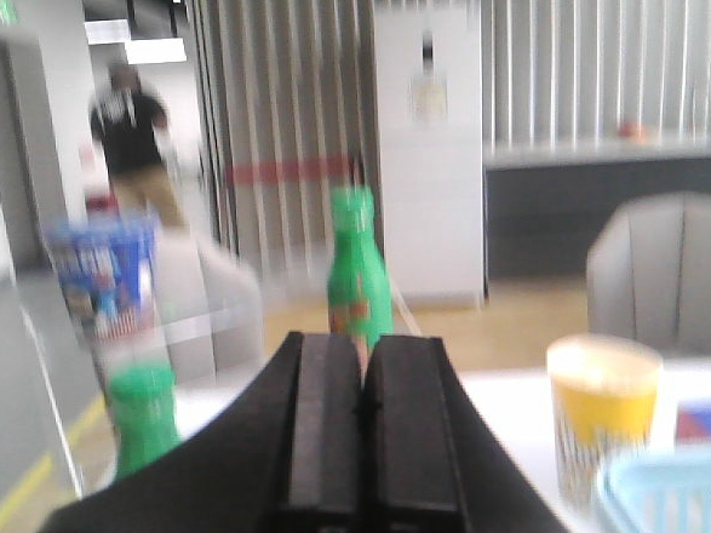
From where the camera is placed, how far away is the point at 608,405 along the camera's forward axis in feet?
2.000

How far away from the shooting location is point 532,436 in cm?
87.9

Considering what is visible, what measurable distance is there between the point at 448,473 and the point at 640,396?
613 mm

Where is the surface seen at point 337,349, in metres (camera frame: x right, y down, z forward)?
(-0.003, 0.015, 0.109)

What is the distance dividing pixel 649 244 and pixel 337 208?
1.381 metres

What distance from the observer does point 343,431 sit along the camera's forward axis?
0.286 feet

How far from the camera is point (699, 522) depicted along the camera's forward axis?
47.3cm

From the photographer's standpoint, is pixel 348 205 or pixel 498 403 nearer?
pixel 348 205

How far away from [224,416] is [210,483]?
0.015m

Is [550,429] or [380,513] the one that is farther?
[550,429]

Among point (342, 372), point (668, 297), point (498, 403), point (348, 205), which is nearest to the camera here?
point (342, 372)

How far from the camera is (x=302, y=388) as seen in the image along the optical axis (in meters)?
0.096

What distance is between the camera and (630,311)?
1694mm

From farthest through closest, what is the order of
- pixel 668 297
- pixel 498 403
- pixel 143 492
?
pixel 668 297
pixel 498 403
pixel 143 492

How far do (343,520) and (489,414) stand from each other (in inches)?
36.39

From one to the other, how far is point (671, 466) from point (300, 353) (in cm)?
47.4

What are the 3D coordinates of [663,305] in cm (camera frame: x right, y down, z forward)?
(86.7, 11.0, 167.7)

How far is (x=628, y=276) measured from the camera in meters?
1.697

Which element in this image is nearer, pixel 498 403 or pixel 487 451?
pixel 487 451

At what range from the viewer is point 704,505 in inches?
18.56

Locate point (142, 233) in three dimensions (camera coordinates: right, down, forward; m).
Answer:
(-0.202, -0.032, 0.569)

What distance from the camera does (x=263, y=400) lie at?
9.1 centimetres
